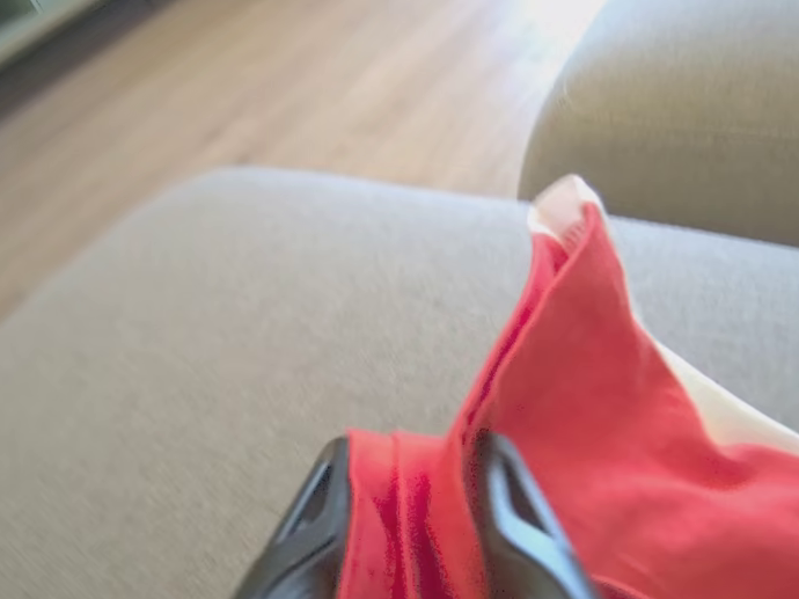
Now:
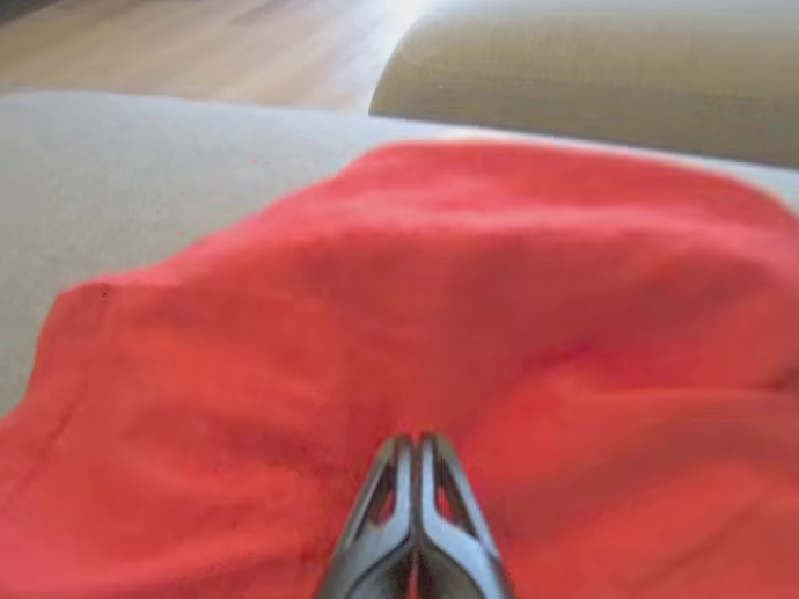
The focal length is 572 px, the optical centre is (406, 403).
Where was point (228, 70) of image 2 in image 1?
[374, 44]
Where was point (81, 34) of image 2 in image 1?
[234, 15]
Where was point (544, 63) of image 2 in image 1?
[725, 116]
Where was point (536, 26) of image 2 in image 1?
[718, 72]
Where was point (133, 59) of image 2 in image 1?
[283, 40]
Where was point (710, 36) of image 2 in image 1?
out of view
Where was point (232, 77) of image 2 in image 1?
[377, 52]
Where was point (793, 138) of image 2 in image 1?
out of view
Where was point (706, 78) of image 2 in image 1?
out of view
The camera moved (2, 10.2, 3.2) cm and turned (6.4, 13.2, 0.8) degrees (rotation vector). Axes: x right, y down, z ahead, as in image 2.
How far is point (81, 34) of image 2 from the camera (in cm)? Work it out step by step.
In image 1: (234, 15)
Lens distortion: too large to triangulate
Depth by eye ≈ 165.5 cm
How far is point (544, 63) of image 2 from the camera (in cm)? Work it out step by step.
In image 1: (725, 116)
Lens distortion: small
With the camera's turn undone = (725, 116) rotated by (-6.4, -13.2, -0.8) degrees = (557, 210)
Shift in y = 210 - 63 = 147 px
Pixels from centre = 210 - 403 = -193 px
Depth = (focal length · move down - pixels from centre · move ahead) / shift = (572 · 10.2 - (-193) · 3.2) / 147 = (5834.4 - (-617.6)) / 147 = 6452 / 147 = 43.9 cm
